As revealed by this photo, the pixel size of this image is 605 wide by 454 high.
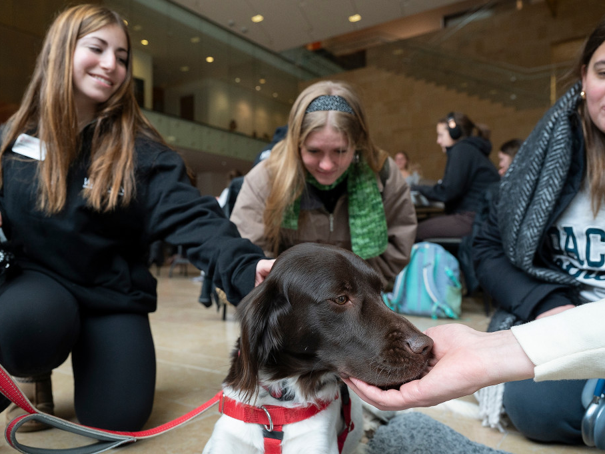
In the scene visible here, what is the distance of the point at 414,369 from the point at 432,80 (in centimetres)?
1395

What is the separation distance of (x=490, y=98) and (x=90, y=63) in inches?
506

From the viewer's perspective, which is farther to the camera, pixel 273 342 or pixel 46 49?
pixel 46 49

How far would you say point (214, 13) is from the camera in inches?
385

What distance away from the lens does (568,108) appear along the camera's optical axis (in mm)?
1757

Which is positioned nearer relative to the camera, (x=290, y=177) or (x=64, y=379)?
(x=290, y=177)

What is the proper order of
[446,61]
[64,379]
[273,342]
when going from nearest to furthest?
[273,342] → [64,379] → [446,61]

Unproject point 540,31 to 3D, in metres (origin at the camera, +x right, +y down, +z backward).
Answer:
(6.47, -5.30, -12.64)

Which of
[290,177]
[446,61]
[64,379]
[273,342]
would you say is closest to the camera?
[273,342]

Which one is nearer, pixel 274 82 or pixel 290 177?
pixel 290 177

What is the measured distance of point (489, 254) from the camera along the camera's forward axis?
2.07 metres

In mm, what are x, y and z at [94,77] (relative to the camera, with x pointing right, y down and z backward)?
(-822, -593, -1836)

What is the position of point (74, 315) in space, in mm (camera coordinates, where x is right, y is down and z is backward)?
(-859, 332, -1751)

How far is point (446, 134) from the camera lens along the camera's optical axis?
486cm

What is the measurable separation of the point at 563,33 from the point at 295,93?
7.57 metres

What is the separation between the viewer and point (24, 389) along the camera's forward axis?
1796 millimetres

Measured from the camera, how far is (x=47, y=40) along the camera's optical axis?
73.4 inches

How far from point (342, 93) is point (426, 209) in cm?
338

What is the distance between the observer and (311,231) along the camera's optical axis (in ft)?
7.60

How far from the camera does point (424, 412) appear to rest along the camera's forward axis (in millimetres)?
2084

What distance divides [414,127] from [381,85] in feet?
6.16

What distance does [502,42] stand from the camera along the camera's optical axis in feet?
43.2

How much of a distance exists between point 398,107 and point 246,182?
42.3 ft
